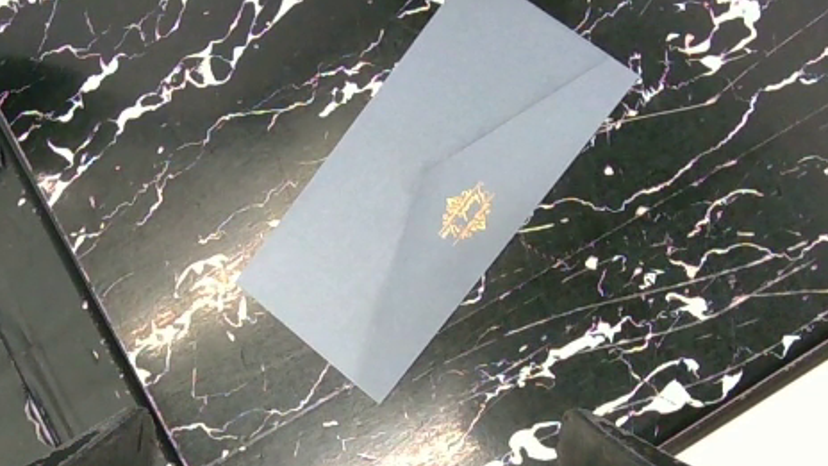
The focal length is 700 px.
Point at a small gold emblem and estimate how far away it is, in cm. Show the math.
Location: (466, 213)
Endpoints: (460, 239), (473, 187)
Size in the image = sqrt((473 - 460)^2 + (239 - 187)^2) = 54 px
True size ≈ 2.9 cm
Depth = focal length * true size / size in the image = 700 * 2.9 / 54 = 37.6 cm
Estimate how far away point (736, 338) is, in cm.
35.0
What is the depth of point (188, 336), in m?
0.414
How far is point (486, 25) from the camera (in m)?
0.377
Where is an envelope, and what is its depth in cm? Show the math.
Location: (496, 93)
Endpoints: (309, 344), (555, 19)
Size in the image = sqrt((555 - 309)^2 + (344 - 19)^2) = 408 px
True size ≈ 21.9 cm
Depth = focal length * true size / size in the image = 700 * 21.9 / 408 = 37.6 cm
